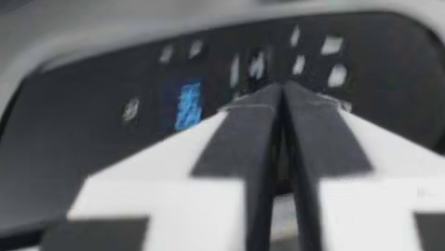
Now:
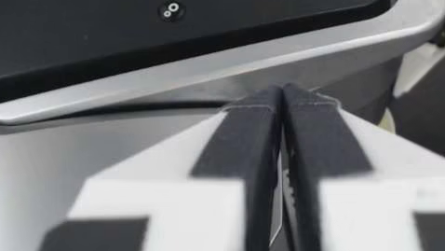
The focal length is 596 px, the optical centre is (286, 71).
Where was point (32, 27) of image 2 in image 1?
[33, 179]
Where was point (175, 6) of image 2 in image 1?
hidden
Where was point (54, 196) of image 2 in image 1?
out of view
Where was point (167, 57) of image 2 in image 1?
hidden
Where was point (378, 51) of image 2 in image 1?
hidden
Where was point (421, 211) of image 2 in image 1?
on the gripper
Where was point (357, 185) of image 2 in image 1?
on the gripper
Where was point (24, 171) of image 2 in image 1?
out of view
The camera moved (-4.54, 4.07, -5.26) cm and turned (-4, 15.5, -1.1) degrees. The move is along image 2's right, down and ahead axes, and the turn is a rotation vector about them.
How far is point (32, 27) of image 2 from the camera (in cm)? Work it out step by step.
In image 1: (33, 179)
Lens distortion: small
With the camera's turn undone = (33, 179) rotated by (4, -15.5, 1.1) degrees = (-186, 144)
Shift in x = -186 − 32 = -218 px
Pixels from centre = -186 − 286 = -472 px
Depth = (focal length × move right − pixels from centre × move ahead) / shift = (596 × (-4.54) − (-472) × (-5.26)) / (-218) = (-2705.84 − 2482.72) / (-218) = -5188.56 / (-218) = 23.8 cm
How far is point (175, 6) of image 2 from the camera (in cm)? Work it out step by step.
In image 1: hidden, so can't triangulate
Depth ≈ 23.9 cm
